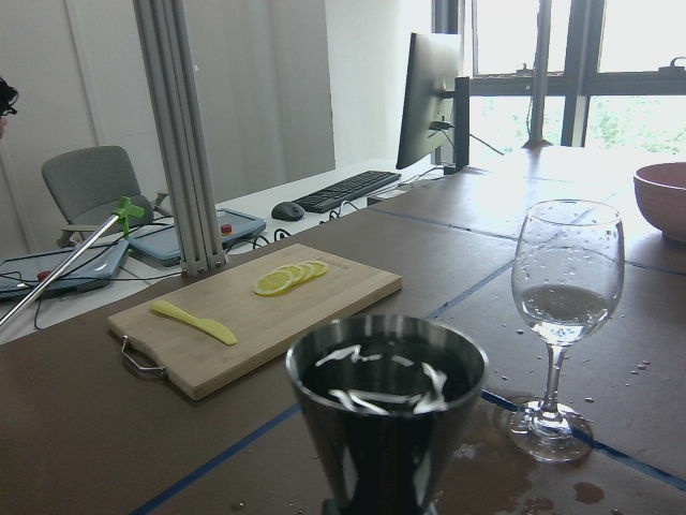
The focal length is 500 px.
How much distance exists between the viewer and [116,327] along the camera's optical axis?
2.100 ft

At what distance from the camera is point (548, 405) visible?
1.412 ft

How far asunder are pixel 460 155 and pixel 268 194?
0.631 metres

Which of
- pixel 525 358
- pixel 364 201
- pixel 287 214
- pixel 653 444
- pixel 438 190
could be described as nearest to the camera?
pixel 653 444

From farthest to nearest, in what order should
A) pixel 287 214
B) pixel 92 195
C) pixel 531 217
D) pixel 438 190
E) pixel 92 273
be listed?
pixel 92 195, pixel 287 214, pixel 438 190, pixel 92 273, pixel 531 217

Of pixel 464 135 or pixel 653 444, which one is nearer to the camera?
pixel 653 444

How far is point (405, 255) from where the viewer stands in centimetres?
81.8

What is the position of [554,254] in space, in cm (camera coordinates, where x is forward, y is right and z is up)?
(35.2, 14.9, 0.4)

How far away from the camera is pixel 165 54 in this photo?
0.667 metres

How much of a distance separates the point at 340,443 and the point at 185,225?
2.108 ft

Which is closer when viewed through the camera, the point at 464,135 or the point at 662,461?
the point at 662,461

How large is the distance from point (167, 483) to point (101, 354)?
257mm

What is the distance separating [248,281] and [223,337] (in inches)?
6.20

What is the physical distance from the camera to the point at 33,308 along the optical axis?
3.200 ft

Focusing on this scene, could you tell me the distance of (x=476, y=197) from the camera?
3.585 feet

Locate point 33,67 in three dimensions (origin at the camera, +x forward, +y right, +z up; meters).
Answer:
(2.133, -1.333, 0.832)

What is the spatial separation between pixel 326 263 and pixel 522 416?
1.290 ft

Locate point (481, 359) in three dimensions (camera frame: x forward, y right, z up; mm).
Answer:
(211, 58, -42)

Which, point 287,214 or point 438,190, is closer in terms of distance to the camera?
point 438,190

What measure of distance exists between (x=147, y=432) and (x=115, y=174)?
2.020 meters

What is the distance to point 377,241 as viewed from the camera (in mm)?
892

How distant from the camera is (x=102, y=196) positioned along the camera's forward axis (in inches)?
85.29

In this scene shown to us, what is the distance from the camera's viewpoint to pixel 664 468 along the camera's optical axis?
0.384 m
